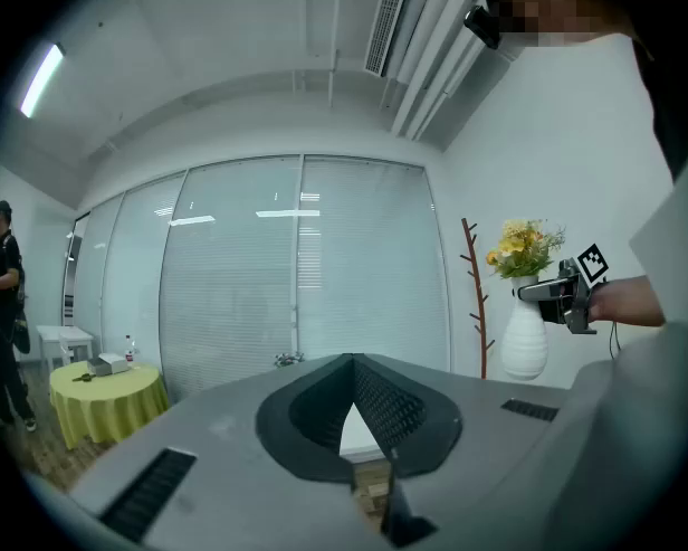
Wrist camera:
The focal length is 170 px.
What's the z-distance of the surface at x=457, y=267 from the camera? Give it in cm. From where the picture was taken, the surface at x=457, y=267 is about 105.8 cm away.
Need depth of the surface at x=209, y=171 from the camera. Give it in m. The camera is separated from the surface at x=209, y=171 by 1.015 m.
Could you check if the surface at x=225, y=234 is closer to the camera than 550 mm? no
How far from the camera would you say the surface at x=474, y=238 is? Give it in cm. The distance between the lens and the surface at x=474, y=238 is 87.7 cm.
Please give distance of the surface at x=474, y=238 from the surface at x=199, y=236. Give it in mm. The real-world distance between the surface at x=474, y=238 and the surface at x=199, y=236 is approximately 1824 mm.
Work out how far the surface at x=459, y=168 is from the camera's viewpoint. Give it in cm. The camera sees the surface at x=459, y=168 at a depth of 105.7 cm.
